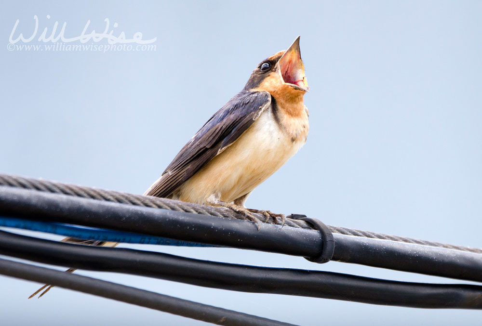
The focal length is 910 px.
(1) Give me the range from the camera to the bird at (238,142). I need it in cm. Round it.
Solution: 43 centimeters
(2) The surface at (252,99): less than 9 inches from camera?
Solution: no
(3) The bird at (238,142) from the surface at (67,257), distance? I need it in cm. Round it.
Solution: 16 centimeters
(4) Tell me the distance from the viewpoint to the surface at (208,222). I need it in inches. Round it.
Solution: 12 inches
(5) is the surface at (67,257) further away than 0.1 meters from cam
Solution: yes
